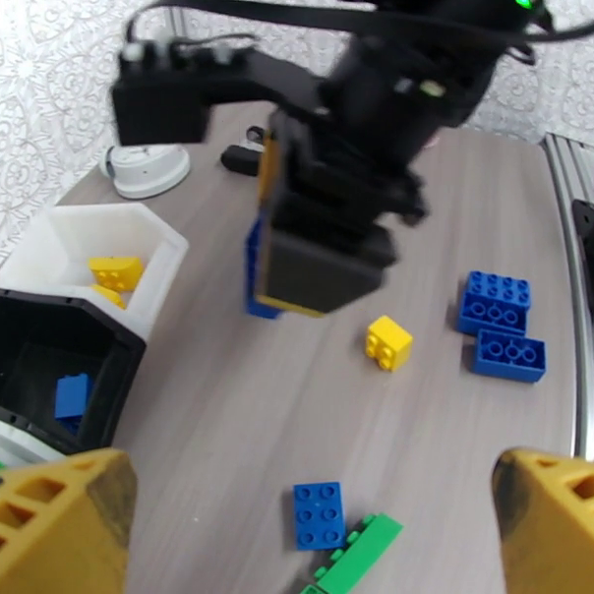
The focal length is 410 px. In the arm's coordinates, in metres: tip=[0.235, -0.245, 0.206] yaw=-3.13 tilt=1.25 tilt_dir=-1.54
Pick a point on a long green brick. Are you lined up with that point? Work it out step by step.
Long green brick: at (369, 543)
Where the gripper would land if lowered vertically: (329, 552)
Gap right in the image ≈ 0.025 m
Gap up in the image ≈ 0.005 m
Image right, in the arm's axes = (cos(yaw), sin(yaw)) = (cos(-3.13), sin(-3.13)) = (-1.000, -0.012)
Image up, in the arm's axes = (-sin(yaw), cos(yaw)) = (0.012, -1.000)
Move = gap right × image right + gap up × image up = 0.025 × (-1.000, -0.012) + 0.005 × (0.012, -1.000) = (-0.025, -0.005) m
New position = tip + move = (0.235, -0.245) + (-0.025, -0.005) = (0.210, -0.250) m
Length of the move = √((-0.025)² + (-0.005)²) = 0.025 m
Lined up (within 0.02 m)? 0.025 ≥ 0.02, so no
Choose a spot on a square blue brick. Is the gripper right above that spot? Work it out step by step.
Square blue brick: at (74, 389)
Where the gripper would land if lowered vertically: (329, 552)
Gap right in the image ≈ -0.204 m
Gap up in the image ≈ 0.111 m
Image right, in the arm's axes = (cos(yaw), sin(yaw)) = (cos(-3.13), sin(-3.13)) = (-1.000, -0.012)
Image up, in the arm's axes = (-sin(yaw), cos(yaw)) = (0.012, -1.000)
Move = gap right × image right + gap up × image up = -0.204 × (-1.000, -0.012) + 0.111 × (0.012, -1.000) = (0.205, -0.109) m
New position = tip + move = (0.235, -0.245) + (0.205, -0.109) = (0.440, -0.354) m
Length of the move = √(0.205² + (-0.109)²) = 0.232 m
Lined up (within 0.02 m)? 0.232 ≥ 0.02, so no
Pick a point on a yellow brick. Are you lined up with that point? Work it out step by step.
Yellow brick: at (388, 343)
Where the gripper would land if lowered vertically: (329, 552)
Gap right in the image ≈ 0.052 m
Gap up in the image ≈ 0.154 m
Image right, in the arm's axes = (cos(yaw), sin(yaw)) = (cos(-3.13), sin(-3.13)) = (-1.000, -0.012)
Image up, in the arm's axes = (-sin(yaw), cos(yaw)) = (0.012, -1.000)
Move = gap right × image right + gap up × image up = 0.052 × (-1.000, -0.012) + 0.154 × (0.012, -1.000) = (-0.050, -0.155) m
New position = tip + move = (0.235, -0.245) + (-0.050, -0.155) = (0.185, -0.400) m
Length of the move = √((-0.050)² + (-0.155)²) = 0.163 m
Lined up (within 0.02 m)? 0.163 ≥ 0.02, so no
